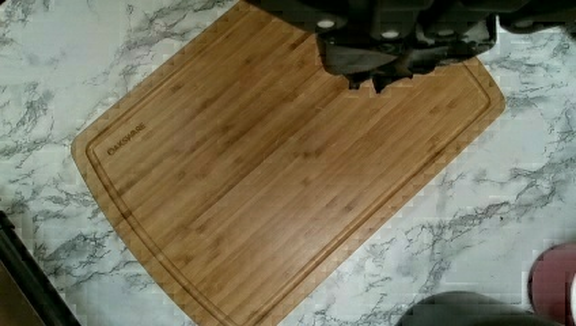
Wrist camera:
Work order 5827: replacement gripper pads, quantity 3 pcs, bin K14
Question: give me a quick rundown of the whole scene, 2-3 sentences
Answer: A wooden cutting board with a groove around its edge lies at an angle on a white and grey marble-patterned surface. Black gripper parts hang over it from the top of the view. Part of a dark object shows at the lower left, with a dark rounded shape and a reddish object at the lower right.

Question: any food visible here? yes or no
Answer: No, none visible.

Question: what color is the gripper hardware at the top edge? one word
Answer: Black

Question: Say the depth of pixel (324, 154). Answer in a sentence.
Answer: I'd say 45.4 cm.

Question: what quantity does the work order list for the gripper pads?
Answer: The work order lists 3 pcs.

